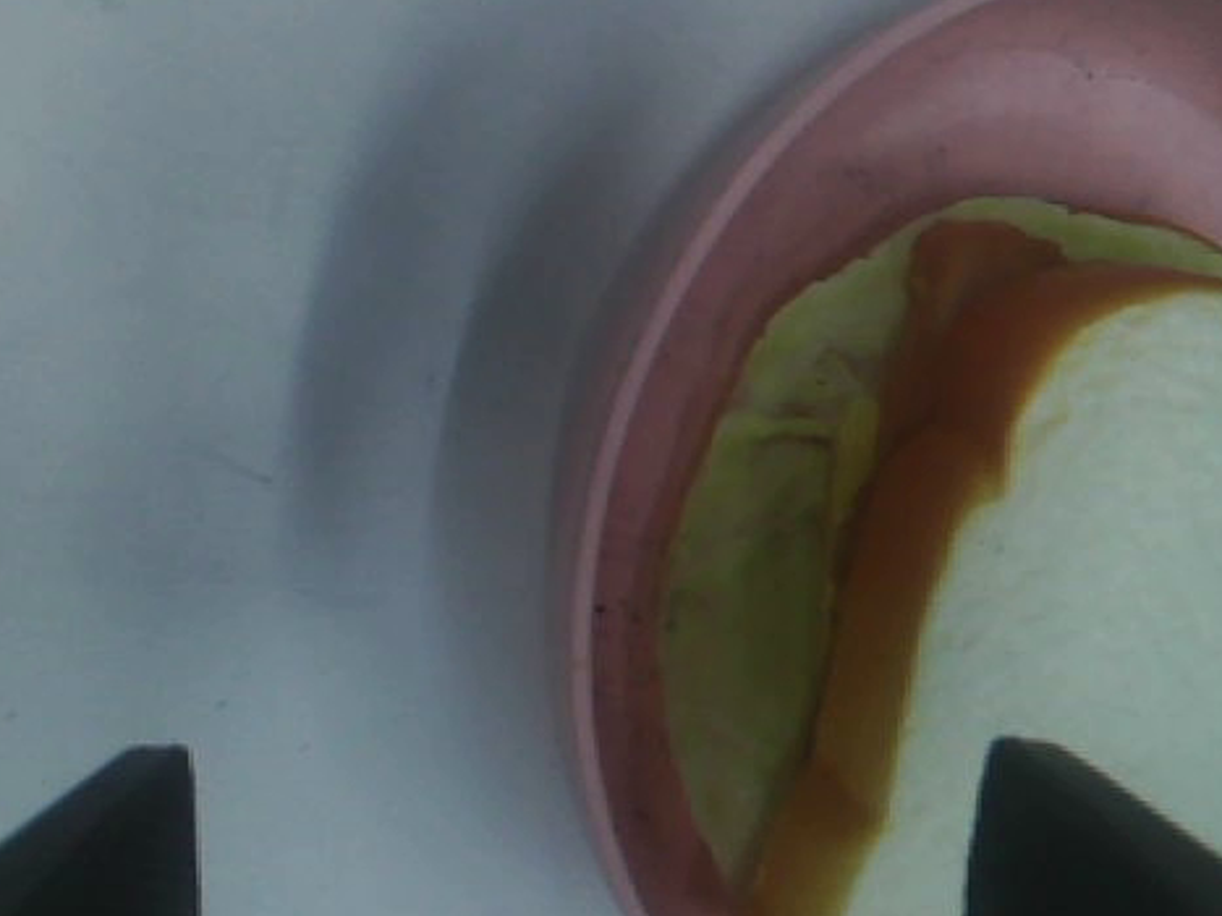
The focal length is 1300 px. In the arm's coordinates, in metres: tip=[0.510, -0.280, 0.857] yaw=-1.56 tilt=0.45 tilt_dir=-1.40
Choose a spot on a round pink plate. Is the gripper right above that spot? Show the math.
Round pink plate: pixel (624, 522)
Spot straight below the gripper: (302, 525)
Error right in the picture ~ 0.054 m
Error up in the picture ~ -0.005 m
Picture right, in the arm's axes = (cos(yaw), sin(yaw)) = (cos(-1.56), sin(-1.56)) = (0.011, -1.000)
Picture up, in the arm's axes = (-sin(yaw), cos(yaw)) = (1.000, 0.011)
Move = error right * picture right + error up * picture up = 0.054 * (0.011, -1.000) + (-0.005) * (1.000, 0.011) = (-0.004, -0.054) m
Target = tip + move = (0.510, -0.280) + (-0.004, -0.054) = (0.506, -0.334) m
Distance to move = sqrt((-0.004)**2 + (-0.054)**2) = 0.054 m
Lined up (within 0.02 m)? 0.054 >= 0.02, so no
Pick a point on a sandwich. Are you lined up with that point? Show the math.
Sandwich: pixel (1003, 632)
Spot straight below the gripper: (302, 525)
Error right in the picture ~ 0.098 m
Error up in the picture ~ -0.015 m
Picture right, in the arm's axes = (cos(yaw), sin(yaw)) = (cos(-1.56), sin(-1.56)) = (0.011, -1.000)
Picture up, in the arm's axes = (-sin(yaw), cos(yaw)) = (1.000, 0.011)
Move = error right * picture right + error up * picture up = 0.098 * (0.011, -1.000) + (-0.015) * (1.000, 0.011) = (-0.014, -0.098) m
Target = tip + move = (0.510, -0.280) + (-0.014, -0.098) = (0.496, -0.378) m
Distance to move = sqrt((-0.014)**2 + (-0.098)**2) = 0.099 m
Lined up (within 0.02 m)? 0.099 >= 0.02, so no
